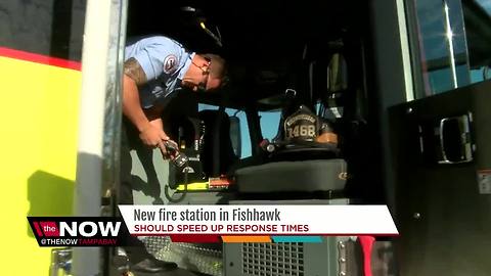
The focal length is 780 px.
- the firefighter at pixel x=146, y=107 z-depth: 4.28 metres.
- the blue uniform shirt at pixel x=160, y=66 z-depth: 4.10 metres.
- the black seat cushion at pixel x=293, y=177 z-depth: 3.50 metres.
